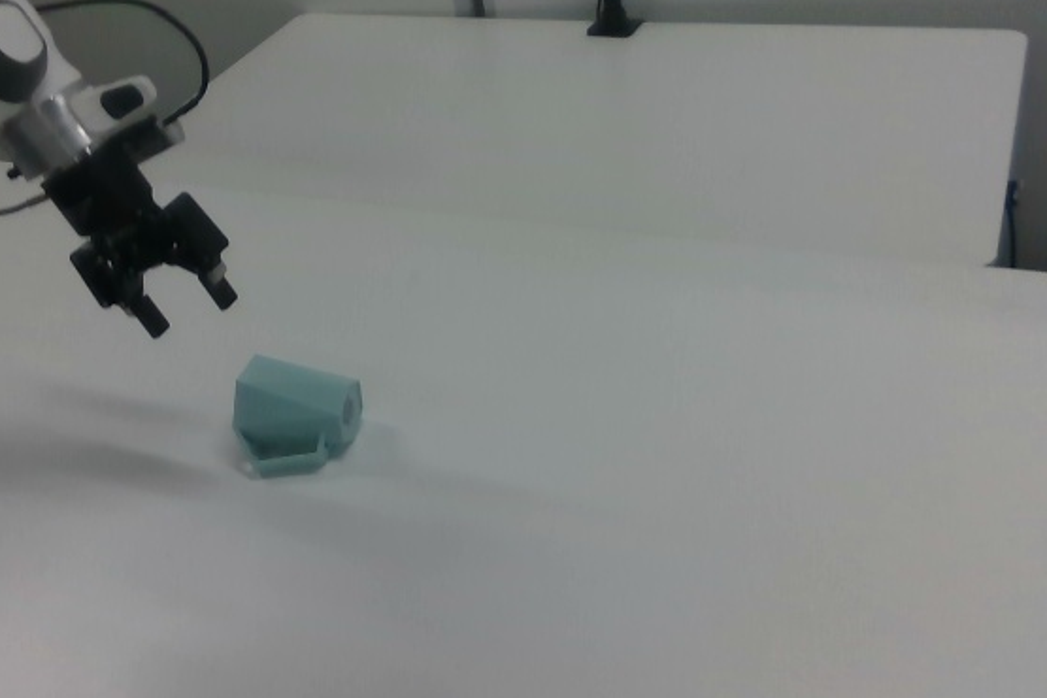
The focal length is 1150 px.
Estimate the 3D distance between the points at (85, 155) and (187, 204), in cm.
9.1
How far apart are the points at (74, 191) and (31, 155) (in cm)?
4.4
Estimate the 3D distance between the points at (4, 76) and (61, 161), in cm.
11.2
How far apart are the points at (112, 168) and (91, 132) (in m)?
0.03
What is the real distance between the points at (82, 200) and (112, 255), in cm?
6.4
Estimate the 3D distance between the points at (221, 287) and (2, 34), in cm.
27.0
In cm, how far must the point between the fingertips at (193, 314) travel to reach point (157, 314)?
4.4
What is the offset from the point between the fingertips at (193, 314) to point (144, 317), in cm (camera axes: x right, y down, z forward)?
-4.6, 0.4, 1.0
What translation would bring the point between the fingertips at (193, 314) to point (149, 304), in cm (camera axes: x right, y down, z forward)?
-4.4, -0.8, 1.9
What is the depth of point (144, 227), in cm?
96.9
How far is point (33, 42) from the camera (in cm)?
86.6
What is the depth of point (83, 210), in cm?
94.8
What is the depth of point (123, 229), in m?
0.98
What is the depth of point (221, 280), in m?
0.98
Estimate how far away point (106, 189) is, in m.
0.94
